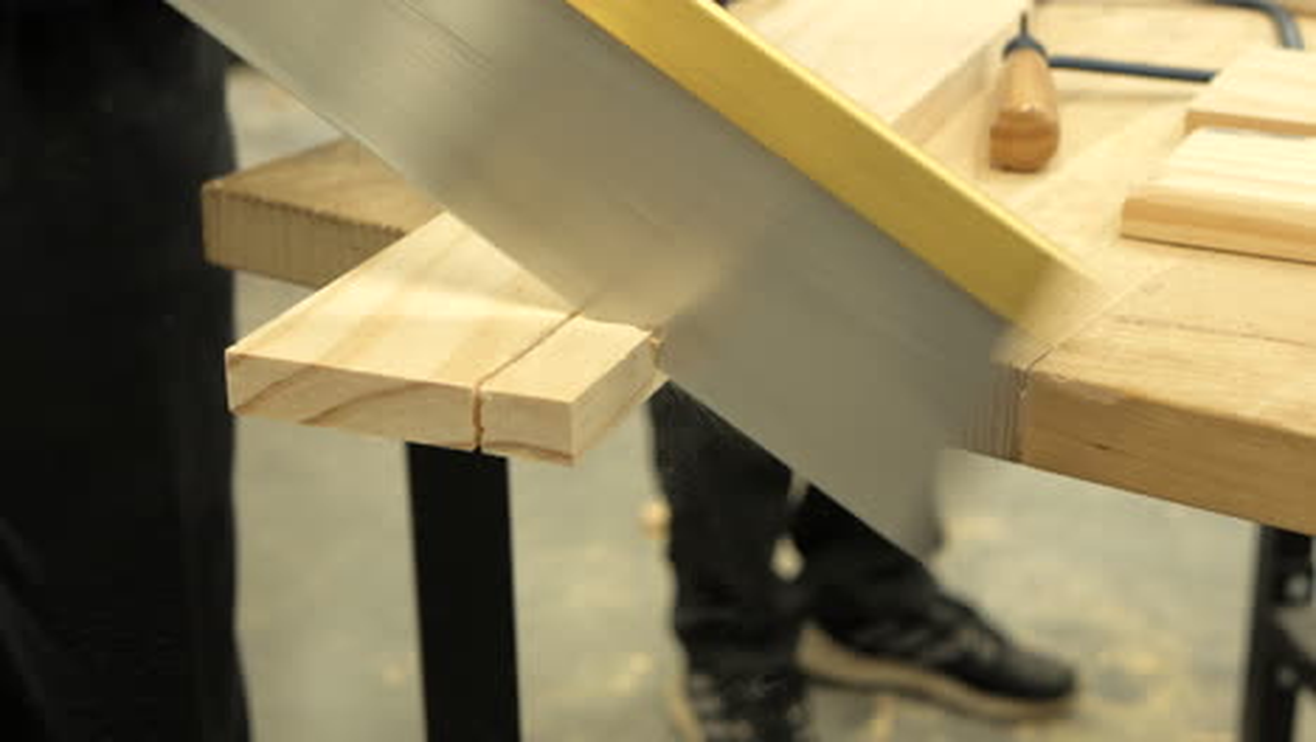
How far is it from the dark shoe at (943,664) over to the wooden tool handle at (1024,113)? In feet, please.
~3 ft
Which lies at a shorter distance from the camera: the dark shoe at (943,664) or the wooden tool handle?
The wooden tool handle is in front.
